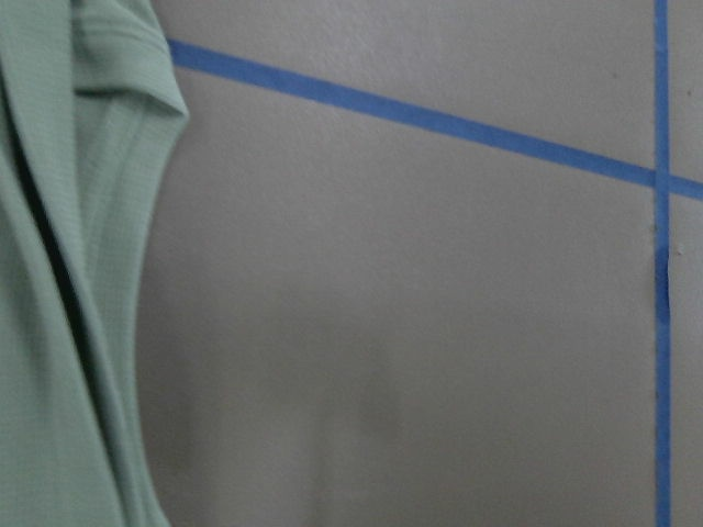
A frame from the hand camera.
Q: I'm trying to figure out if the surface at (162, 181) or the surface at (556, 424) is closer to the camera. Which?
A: The surface at (162, 181)
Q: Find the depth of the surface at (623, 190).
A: Approx. 265 mm
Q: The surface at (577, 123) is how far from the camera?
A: Approx. 260 mm
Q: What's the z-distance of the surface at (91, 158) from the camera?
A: Approx. 176 mm
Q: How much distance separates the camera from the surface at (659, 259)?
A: Approx. 268 mm
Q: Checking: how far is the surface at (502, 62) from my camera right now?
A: Approx. 249 mm
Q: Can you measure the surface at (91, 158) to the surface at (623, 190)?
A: Approx. 249 mm
